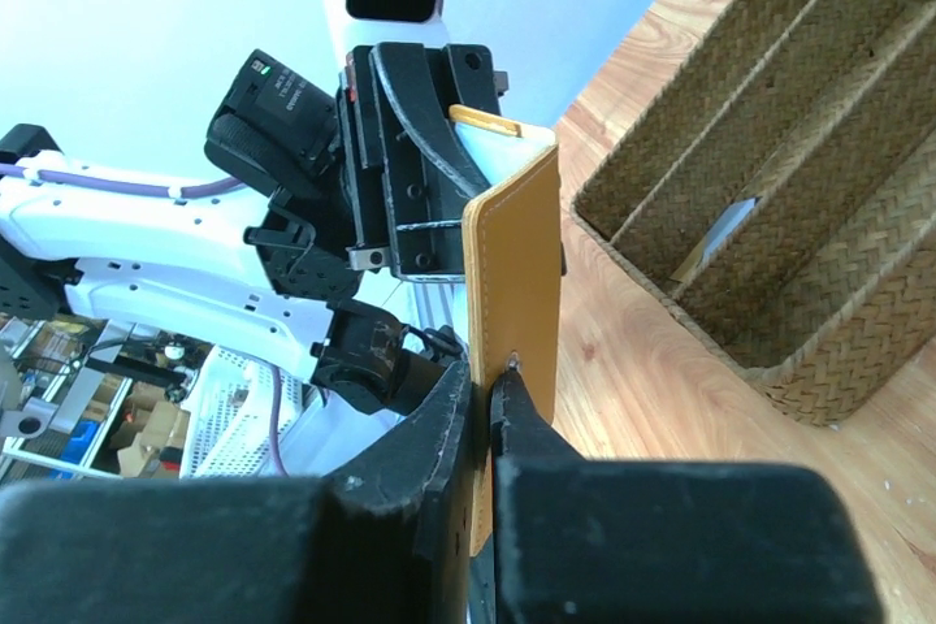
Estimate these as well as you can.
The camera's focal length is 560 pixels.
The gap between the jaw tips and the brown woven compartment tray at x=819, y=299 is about 24.9 centimetres.
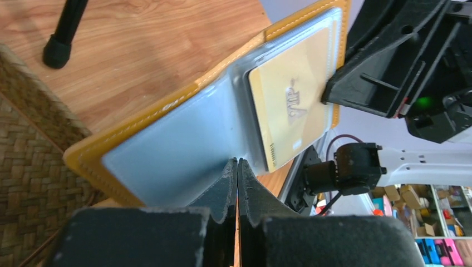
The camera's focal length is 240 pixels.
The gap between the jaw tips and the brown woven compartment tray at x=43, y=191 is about 15.8 centimetres.
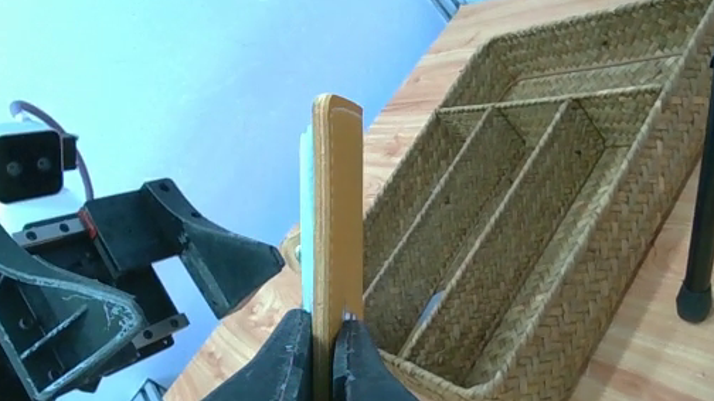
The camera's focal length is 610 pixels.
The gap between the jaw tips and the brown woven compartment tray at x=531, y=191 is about 34.6 centimetres.
